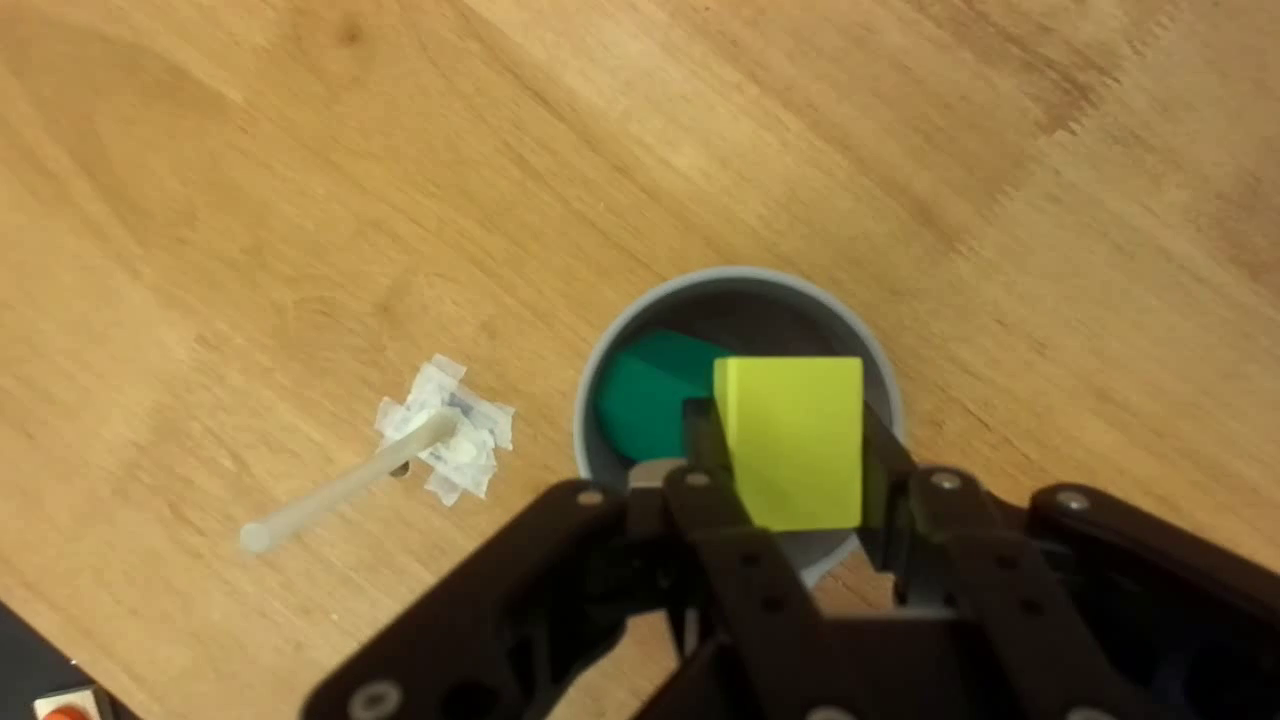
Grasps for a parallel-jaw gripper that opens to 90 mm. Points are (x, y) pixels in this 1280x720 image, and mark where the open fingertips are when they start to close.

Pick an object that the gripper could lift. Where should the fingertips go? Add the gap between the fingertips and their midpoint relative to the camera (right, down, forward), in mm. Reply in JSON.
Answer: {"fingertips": [[288, 456], [383, 507]], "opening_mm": 29, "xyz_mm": [-82, 31, 197]}

